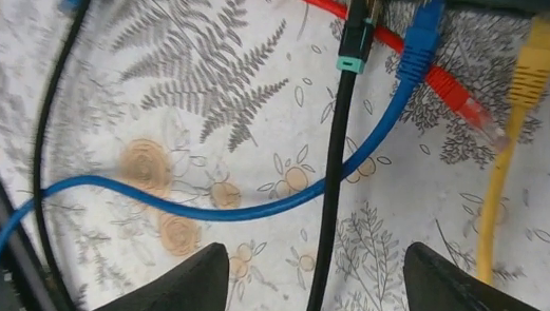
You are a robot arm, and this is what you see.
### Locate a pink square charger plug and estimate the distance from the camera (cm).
I don't see the pink square charger plug anywhere in the frame.

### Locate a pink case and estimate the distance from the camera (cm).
The camera can't see the pink case from here.

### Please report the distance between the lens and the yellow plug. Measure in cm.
By my estimate, the yellow plug is 16.5 centimetres from the camera.

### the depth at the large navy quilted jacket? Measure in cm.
There isn't a large navy quilted jacket in this view.

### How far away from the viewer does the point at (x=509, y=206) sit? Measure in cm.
In camera coordinates, the point at (x=509, y=206) has a depth of 18.5 centimetres.

